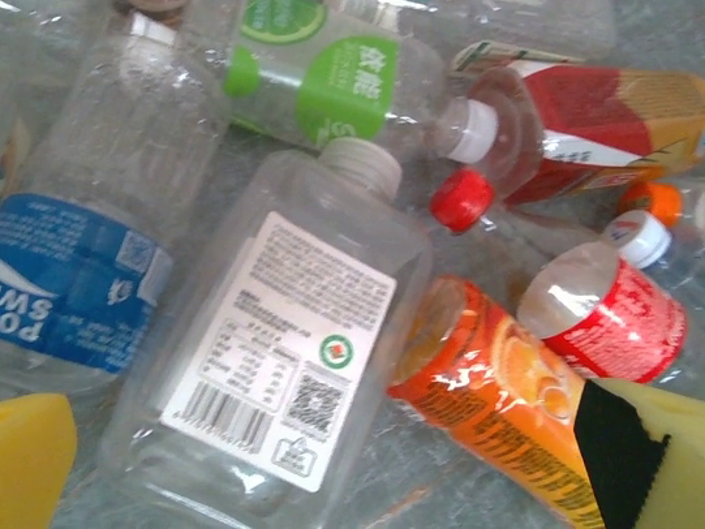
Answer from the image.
From the camera's view, which way should the white barcode label near (263,392) not be slid if it is meant to get closer to the orange-red label near (493,386) sideways: left or right?
(1) right
(2) left
(2)
Would pushing the white barcode label near (263,392) to the left, as seen from the camera, move it toward the white-labelled bottle near (486,7)?
(1) yes
(2) no
(2)
If this photo were cut into a left photo and a right photo, which one, left or right, would the white-labelled bottle near (486,7) mostly be missing from?
(1) right
(2) left
(2)
A hand reaching in from which edge of the photo is more likely to knock the orange-red label near (493,386), right or left?
(1) left
(2) right
(2)
